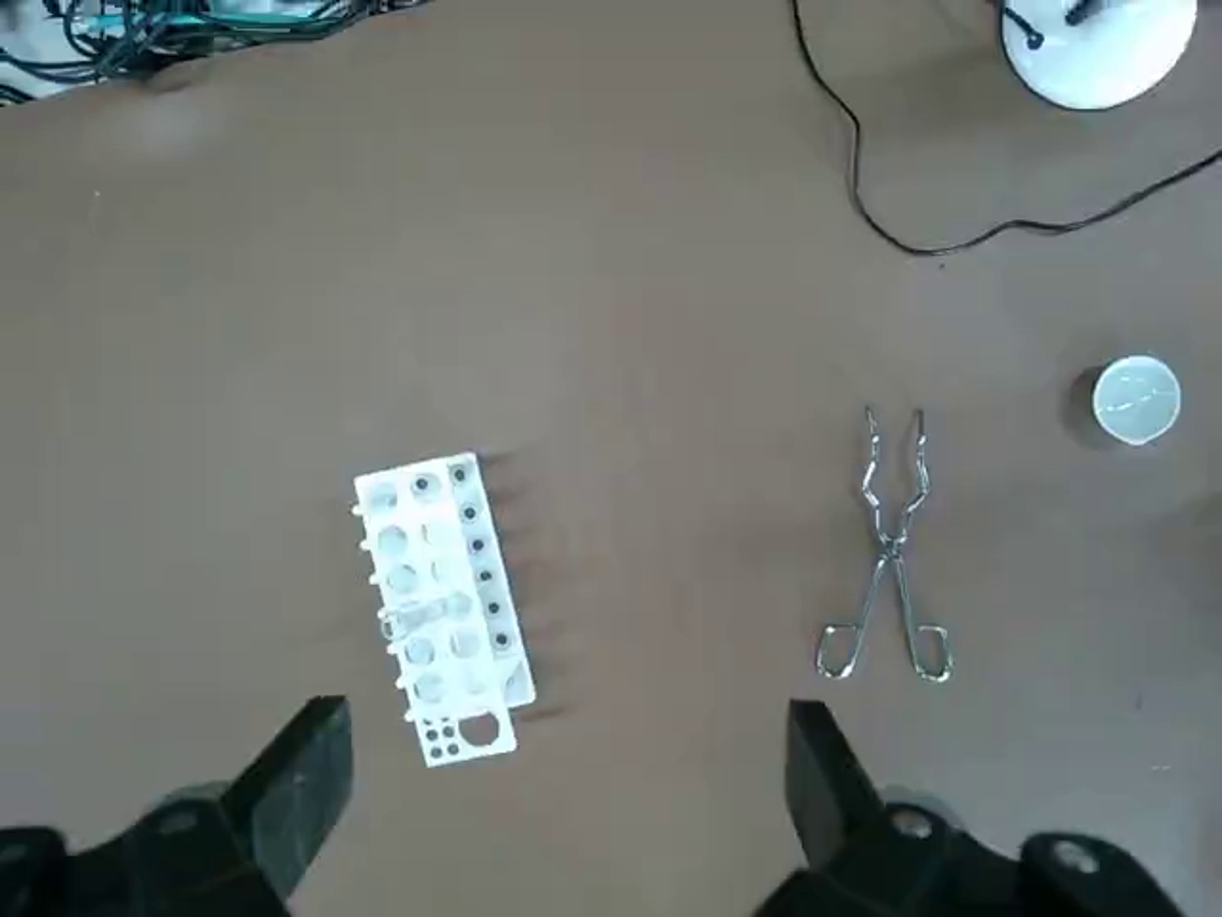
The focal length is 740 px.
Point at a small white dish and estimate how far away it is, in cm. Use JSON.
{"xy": [1138, 396], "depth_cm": 57.4}
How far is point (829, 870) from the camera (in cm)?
8.4
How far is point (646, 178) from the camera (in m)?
0.601
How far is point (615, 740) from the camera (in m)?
0.641
